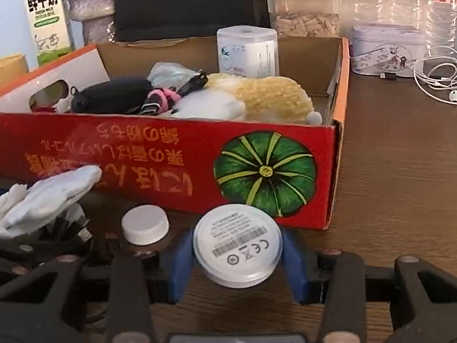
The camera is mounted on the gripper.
**Any idea how wide the white cap is? Use centimetres.**
3.0 cm, roughly.

**What's the as-the-crow-flies distance from the white cap at (145, 223) to the yellow plush toy at (265, 93)? Use centimetres.**
I get 13.7 cm.

**Given the yellow plush toy and the white cap, return the one farther from the camera.**
the yellow plush toy

**Guess how far the round white disc is from the lens. Use centimetres.**
I'd say 13.3 cm.

